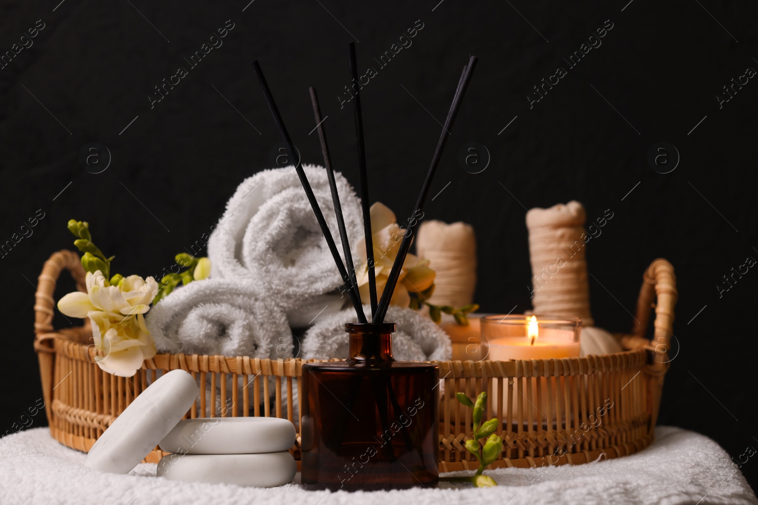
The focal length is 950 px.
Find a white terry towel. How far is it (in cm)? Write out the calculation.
Location: (284, 239)
Opposite edges: (290, 323), (293, 168)
Size in pixels = √((293 - 290)² + (323 - 168)²) = 155 px
Real size ≈ 10.2 cm
Depth = focal length × real size / size in pixels = 950 × 10.2 / 155 = 62.5 cm
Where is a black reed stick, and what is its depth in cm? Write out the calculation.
Location: (363, 181)
Opposite edges: (352, 42), (374, 317)
Size in pixels = √((374 - 352)² + (317 - 42)²) = 276 px
Real size ≈ 15.0 cm
Depth = focal length × real size / size in pixels = 950 × 15.0 / 276 = 51.6 cm
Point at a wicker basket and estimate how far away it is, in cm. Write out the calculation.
Location: (525, 432)
Opposite edges: (43, 373), (657, 396)
Size in pixels = √((657 - 43)² + (396 - 373)²) = 614 px
Real size ≈ 39.0 cm
Depth = focal length × real size / size in pixels = 950 × 39.0 / 614 = 60.3 cm
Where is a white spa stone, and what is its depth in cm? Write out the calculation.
Location: (230, 468)
Opposite edges: (158, 468), (296, 469)
Size in pixels = √((296 - 158)² + (469 - 468)²) = 138 px
Real size ≈ 7.4 cm
Depth = focal length × real size / size in pixels = 950 × 7.4 / 138 = 50.9 cm
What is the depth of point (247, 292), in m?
0.60
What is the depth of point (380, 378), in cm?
48.5
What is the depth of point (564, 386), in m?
0.59
